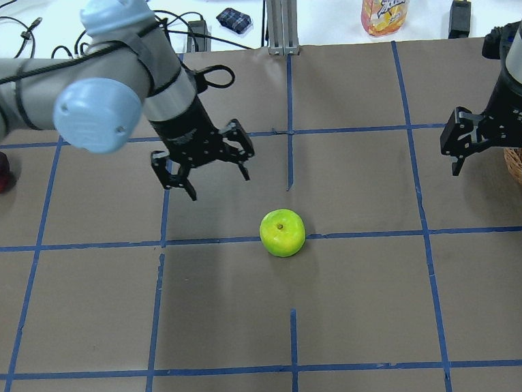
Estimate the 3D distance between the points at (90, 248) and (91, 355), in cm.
20.6
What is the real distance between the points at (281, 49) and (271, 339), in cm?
63.8
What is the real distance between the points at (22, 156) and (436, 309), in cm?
87.7
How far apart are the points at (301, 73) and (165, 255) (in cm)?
50.0
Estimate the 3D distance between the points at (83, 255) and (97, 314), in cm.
12.6
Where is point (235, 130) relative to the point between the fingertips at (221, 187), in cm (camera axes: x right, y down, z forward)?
3.1, -6.9, -9.4
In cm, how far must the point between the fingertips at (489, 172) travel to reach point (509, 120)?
13.0
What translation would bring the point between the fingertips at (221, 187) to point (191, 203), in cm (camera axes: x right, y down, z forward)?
-7.9, 1.3, 15.3
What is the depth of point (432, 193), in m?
0.906
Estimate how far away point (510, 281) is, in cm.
82.9
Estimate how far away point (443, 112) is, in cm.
98.5
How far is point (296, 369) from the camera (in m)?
0.783
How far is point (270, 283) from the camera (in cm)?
84.9
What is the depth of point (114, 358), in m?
0.805
